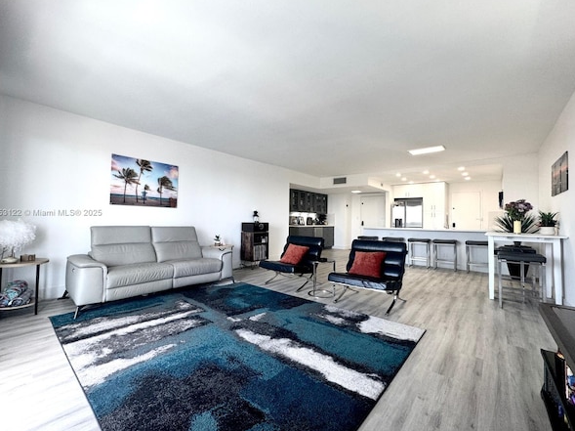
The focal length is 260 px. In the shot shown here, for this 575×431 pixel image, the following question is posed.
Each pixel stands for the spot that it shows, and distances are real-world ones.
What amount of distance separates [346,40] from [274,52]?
0.61 meters

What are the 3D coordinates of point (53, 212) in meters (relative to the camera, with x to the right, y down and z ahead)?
(-3.30, -0.04, 3.69)

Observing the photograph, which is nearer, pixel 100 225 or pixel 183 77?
pixel 183 77

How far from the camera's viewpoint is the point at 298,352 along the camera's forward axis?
7.44 ft

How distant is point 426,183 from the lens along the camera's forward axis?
8.28m

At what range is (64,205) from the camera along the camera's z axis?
379 cm

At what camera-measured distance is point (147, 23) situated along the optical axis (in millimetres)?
1994

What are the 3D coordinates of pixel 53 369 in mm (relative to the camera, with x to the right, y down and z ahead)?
(-1789, 1177, 2013)

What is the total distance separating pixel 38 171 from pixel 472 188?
10414 mm

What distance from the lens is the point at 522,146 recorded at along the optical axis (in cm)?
482

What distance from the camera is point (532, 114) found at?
3463 mm

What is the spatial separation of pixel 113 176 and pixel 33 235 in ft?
4.51

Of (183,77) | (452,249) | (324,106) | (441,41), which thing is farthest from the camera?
(452,249)

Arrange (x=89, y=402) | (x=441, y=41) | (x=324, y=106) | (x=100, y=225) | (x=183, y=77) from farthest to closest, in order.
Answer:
(x=100, y=225) > (x=324, y=106) > (x=183, y=77) > (x=441, y=41) > (x=89, y=402)

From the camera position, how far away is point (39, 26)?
2064mm

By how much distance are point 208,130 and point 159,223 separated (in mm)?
1931

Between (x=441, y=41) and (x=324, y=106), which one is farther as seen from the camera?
(x=324, y=106)

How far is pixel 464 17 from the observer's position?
1.83 metres

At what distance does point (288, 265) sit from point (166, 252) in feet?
6.68

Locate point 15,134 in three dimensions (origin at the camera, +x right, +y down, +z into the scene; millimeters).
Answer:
(-3542, -1056, 3400)

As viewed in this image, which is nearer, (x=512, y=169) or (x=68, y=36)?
(x=68, y=36)

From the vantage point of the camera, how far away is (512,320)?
121 inches

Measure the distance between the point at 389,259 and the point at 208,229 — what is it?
3633 mm
